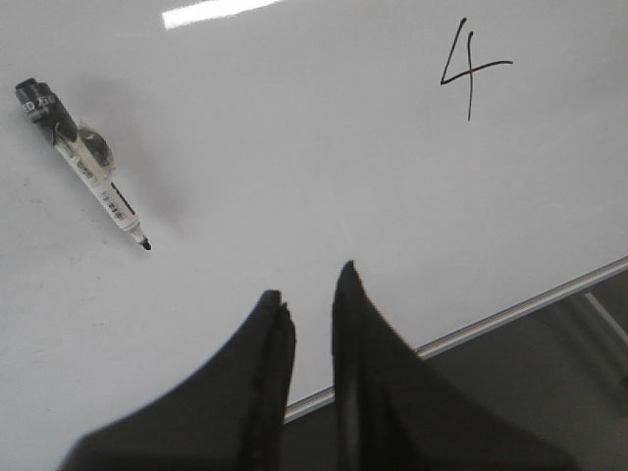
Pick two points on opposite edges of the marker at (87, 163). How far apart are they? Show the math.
Physical span ≈ 2.8 cm
Edges: (76, 173), (107, 147)
Apparent span = √((107 - 76)² + (173 - 147)²) = 40 px
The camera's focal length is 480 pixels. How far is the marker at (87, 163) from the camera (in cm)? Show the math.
Depth = focal length × physical span / apparent span = 480 × 2.8 / 40 = 33.6 cm
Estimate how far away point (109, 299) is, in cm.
38.1
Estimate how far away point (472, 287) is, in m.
0.498
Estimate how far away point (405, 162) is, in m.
0.429
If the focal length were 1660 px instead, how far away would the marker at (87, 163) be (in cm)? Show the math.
Depth = focal length × physical span / apparent span = 1660 × 2.8 / 40 = 116.2 cm
